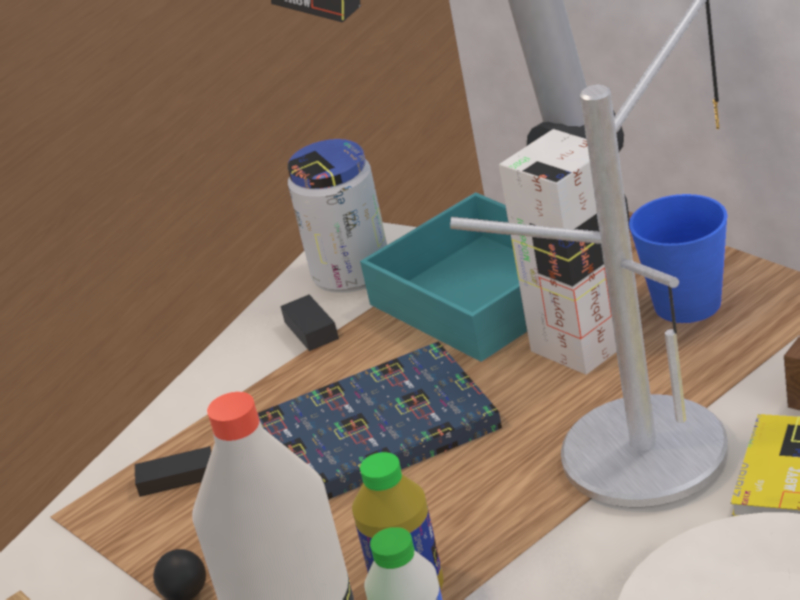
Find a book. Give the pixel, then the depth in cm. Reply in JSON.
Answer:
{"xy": [383, 416], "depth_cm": 156.9}

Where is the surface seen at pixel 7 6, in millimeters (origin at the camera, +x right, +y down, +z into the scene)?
(-1078, -806, 4866)

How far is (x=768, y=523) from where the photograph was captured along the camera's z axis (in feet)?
4.477

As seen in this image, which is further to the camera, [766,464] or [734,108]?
[734,108]

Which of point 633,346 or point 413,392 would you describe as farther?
point 413,392

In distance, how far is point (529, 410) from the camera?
5.147 feet

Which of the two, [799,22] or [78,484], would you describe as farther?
[799,22]

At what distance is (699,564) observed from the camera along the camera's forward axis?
135.1 cm

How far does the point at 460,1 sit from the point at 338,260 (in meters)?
0.458

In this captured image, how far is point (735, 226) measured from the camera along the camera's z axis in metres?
2.059

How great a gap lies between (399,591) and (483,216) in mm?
625

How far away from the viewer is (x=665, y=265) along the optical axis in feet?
5.235

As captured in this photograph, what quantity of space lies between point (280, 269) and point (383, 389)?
1.836m

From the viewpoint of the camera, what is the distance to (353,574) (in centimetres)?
142.9

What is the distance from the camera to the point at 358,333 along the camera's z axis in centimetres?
172.3

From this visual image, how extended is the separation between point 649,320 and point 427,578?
18.55 inches

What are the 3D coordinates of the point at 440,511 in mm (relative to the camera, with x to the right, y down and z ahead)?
(34, 176, 1475)

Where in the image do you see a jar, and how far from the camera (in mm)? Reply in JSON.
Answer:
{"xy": [335, 211], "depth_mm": 1738}

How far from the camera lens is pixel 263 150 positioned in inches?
151.85
